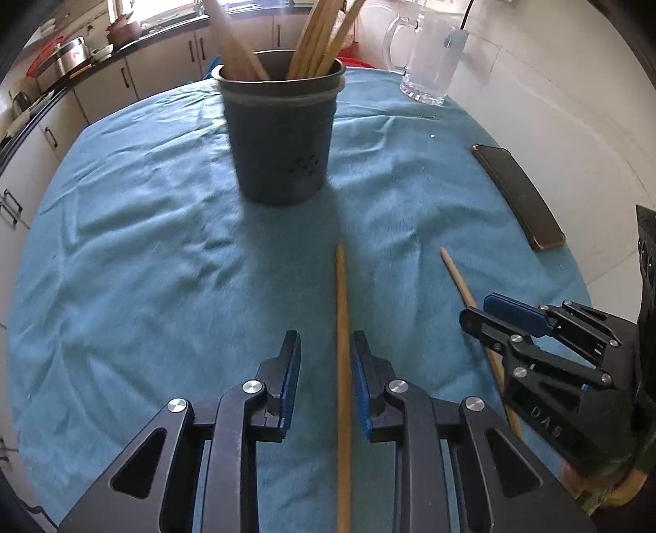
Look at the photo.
Let me know the depth of the surface at (283, 206).
[A] 188 millimetres
[B] 88 millimetres
[C] 398 millimetres
-> A
Let me know the depth of the surface at (124, 182).
[A] 189 millimetres
[B] 341 millimetres
-> A
Let me know the depth of the surface at (282, 113).
[A] 35 millimetres
[B] 115 millimetres
[C] 63 millimetres
-> B
Let me know the depth of the surface at (475, 187).
[A] 229 millimetres
[B] 145 millimetres
[C] 362 millimetres
[D] 573 millimetres
-> A
Let me know the depth of the surface at (414, 216).
[A] 123 millimetres
[B] 197 millimetres
-> B
Let me know the depth of the surface at (408, 236).
[A] 91 millimetres
[B] 44 millimetres
[C] 187 millimetres
-> C
What's the distance from my viewpoint to the surface at (318, 303)?
[A] 157 millimetres
[B] 33 millimetres
[C] 56 millimetres
[D] 94 millimetres
-> A
What's the length of the vector from the surface at (475, 187) to the surface at (414, 216)?
[A] 208 millimetres
[B] 106 millimetres
-> B
